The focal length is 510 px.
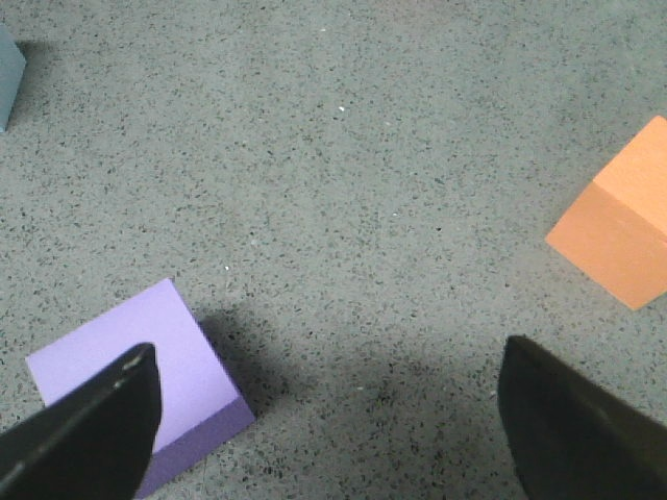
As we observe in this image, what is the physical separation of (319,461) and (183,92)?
9.52 inches

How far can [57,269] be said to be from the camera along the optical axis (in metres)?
0.280

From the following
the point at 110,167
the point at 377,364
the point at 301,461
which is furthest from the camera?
the point at 110,167

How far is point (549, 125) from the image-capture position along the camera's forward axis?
1.099ft

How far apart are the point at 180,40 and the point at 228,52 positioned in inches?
1.41

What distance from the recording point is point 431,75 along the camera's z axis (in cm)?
35.3

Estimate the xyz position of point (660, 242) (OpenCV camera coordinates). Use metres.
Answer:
(0.149, 0.002, 0.235)

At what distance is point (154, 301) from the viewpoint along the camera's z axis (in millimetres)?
211

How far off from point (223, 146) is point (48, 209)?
0.106 m

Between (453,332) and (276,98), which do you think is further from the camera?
(276,98)

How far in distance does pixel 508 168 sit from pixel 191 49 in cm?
22.7

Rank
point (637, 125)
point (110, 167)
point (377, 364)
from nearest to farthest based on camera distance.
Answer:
point (377, 364) → point (110, 167) → point (637, 125)

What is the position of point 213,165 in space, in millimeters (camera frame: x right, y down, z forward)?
(-72, -45, 314)

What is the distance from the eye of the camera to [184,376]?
198mm

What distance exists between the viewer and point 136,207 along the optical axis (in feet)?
0.982

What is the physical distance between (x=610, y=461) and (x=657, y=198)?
7.88 inches

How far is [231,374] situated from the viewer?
0.843 ft

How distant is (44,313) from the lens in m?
0.269

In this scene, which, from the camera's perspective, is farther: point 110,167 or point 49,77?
point 49,77

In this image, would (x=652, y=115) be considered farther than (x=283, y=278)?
Yes

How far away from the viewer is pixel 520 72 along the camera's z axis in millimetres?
356

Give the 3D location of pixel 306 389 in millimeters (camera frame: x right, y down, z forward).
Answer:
(-12, 75, 255)
